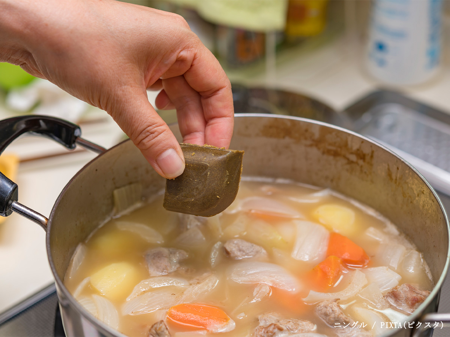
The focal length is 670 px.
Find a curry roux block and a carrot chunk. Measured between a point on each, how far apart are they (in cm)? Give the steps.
Curry roux block: at (205, 181), depth: about 40.1 cm
Carrot chunk: at (199, 317), depth: about 39.8 cm
Gap in the image plane: about 8.2 cm
Depth gap = 40.1 - 39.8 = 0.3 cm
Straight-line distance = sqrt(gap in the image plane^2 + depth gap^2) = sqrt(8.2^2 + 0.3^2) = 8.2 cm
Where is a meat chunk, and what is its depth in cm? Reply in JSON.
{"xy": [406, 297], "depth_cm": 40.4}
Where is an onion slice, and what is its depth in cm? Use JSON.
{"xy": [267, 207], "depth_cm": 48.9}
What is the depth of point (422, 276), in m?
0.427
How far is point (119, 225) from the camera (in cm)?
47.7
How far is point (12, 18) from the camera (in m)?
0.361
